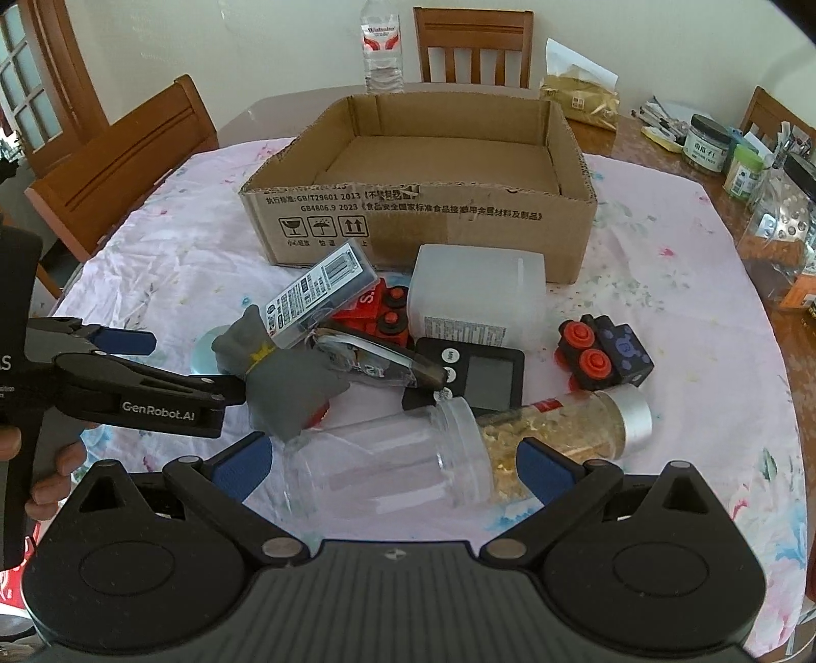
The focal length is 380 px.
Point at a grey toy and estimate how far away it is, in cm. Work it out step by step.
Position in the image: (293, 383)
Endpoints: (230, 326), (312, 416)
Size in the image = √((312 − 230)² + (416 − 326)²) = 122 px
Physical size ≈ 6.7 cm
Distance = focal length × physical size ÷ size in the image = 380 × 6.7 ÷ 122 = 20.9 cm
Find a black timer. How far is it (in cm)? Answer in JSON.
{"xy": [483, 374], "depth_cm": 22.2}
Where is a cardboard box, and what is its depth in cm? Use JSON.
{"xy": [398, 173], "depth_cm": 35.9}
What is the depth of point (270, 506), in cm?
19.3
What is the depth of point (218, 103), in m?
1.252
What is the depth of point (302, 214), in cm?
25.5
